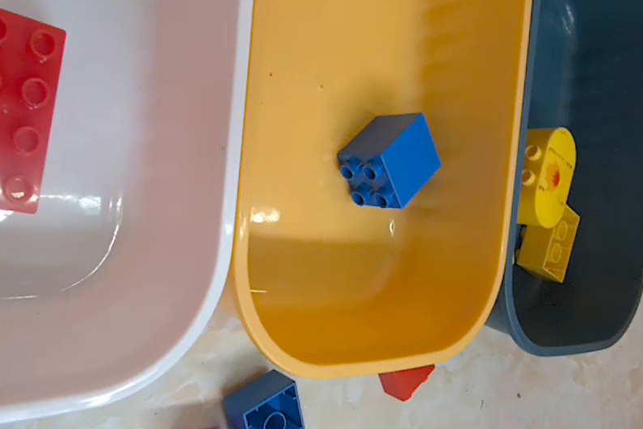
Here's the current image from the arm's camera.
Q1. To line the red lego located at (10, 58) up vertically with the blue lego located at (387, 159) in the picture, must the red lego located at (10, 58) slide to the right?
A1. yes

Q2. After spinning the image a half circle, would the red lego located at (10, 58) lie left or right of centre?
A2. right

